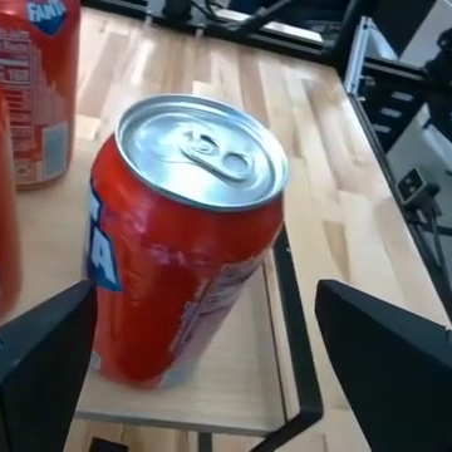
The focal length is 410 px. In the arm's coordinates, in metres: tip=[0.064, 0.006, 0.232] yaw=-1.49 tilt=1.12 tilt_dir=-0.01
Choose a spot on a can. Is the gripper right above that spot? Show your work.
Can: at (183, 239)
Going straight down, the gripper lands at: (151, 426)
Gap right in the picture ~ -0.009 m (as if seen from straight overhead; perspective puts the point's pixel right of the landing spot)
Gap up in the picture ~ 0.015 m
Picture right, in the arm's axes = (cos(yaw), sin(yaw)) = (cos(-1.49), sin(-1.49)) = (0.081, -0.997)
Picture up, in the arm's axes = (-sin(yaw), cos(yaw)) = (0.997, 0.081)
Move = gap right * picture right + gap up * picture up = -0.009 * (0.081, -0.997) + 0.015 * (0.997, 0.081) = (0.014, 0.010) m
Goal = tip + move = (0.064, 0.006) + (0.014, 0.010) = (0.078, 0.016) m
Length of the move = sqrt(0.014**2 + 0.010**2) = 0.017 m
Lined up (within 0.02 m)? 0.017 < 0.02, so yes
